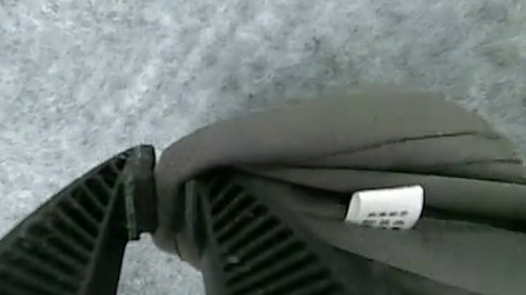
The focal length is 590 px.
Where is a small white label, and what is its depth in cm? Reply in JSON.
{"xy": [383, 208], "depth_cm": 14.0}
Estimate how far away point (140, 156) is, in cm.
12.7
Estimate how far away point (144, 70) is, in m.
0.16
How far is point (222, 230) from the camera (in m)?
0.10
